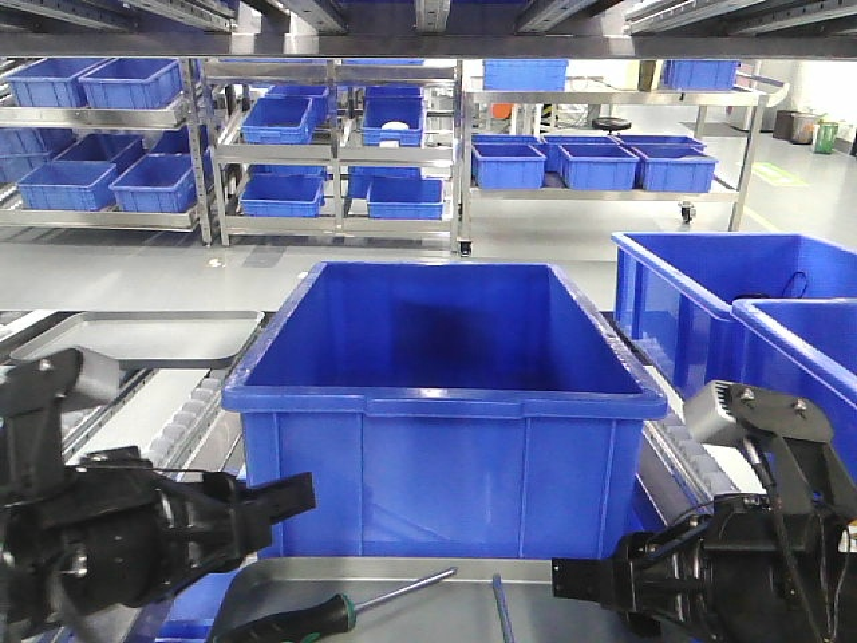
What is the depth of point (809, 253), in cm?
113.7
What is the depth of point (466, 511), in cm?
55.9
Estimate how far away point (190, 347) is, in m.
1.10
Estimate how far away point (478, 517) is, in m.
0.56
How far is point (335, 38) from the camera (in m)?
1.00
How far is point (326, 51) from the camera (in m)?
1.01
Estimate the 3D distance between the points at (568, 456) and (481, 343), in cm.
44.7
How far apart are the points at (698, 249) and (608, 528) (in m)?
0.78
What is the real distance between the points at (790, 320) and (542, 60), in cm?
54.0
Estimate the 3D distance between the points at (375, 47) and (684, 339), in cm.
62.5
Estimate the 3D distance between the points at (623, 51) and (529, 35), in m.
0.15
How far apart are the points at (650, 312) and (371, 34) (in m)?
0.61
